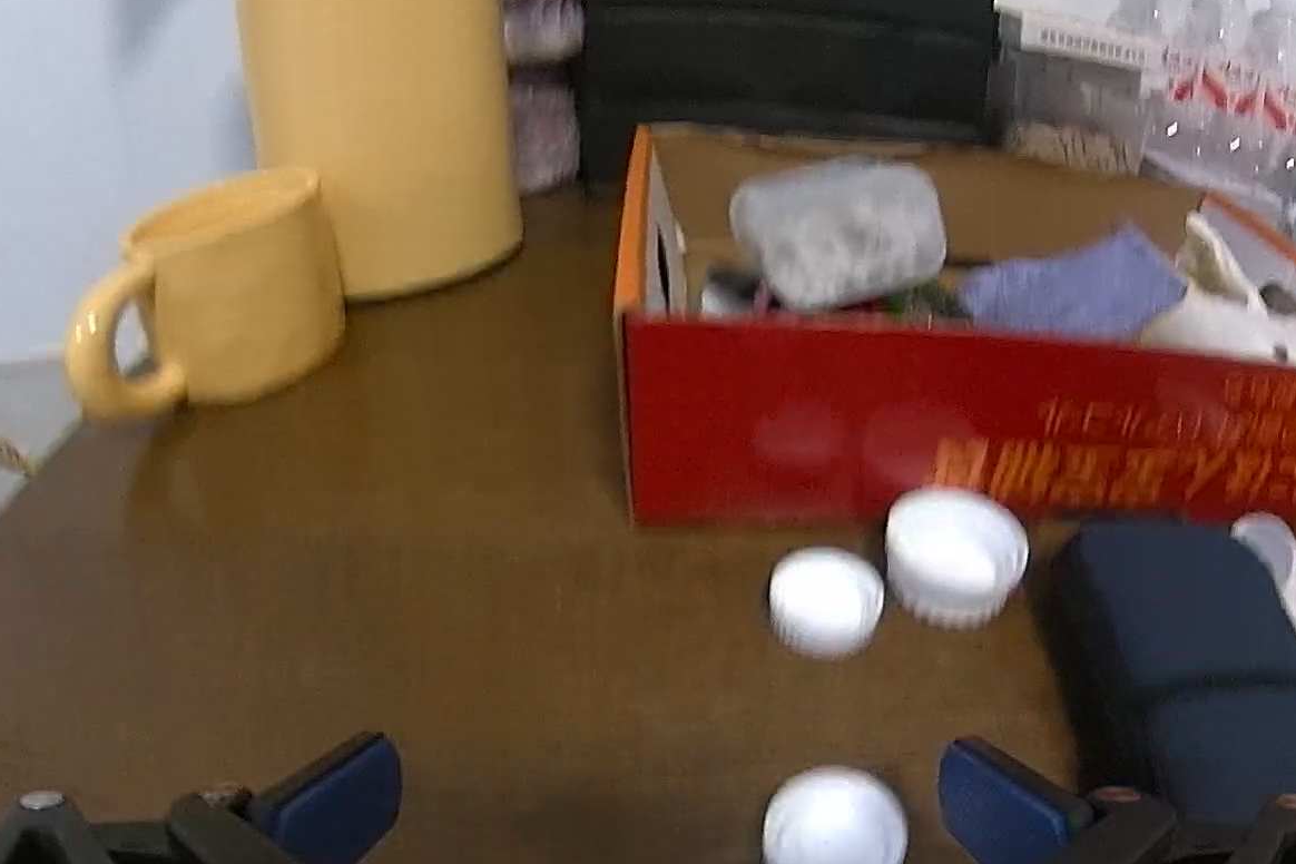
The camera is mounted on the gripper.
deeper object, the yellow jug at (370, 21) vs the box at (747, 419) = yellow jug
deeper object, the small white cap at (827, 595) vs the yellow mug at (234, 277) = yellow mug
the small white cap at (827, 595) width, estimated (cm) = 3.0
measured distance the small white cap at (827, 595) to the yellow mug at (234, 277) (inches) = 10.1
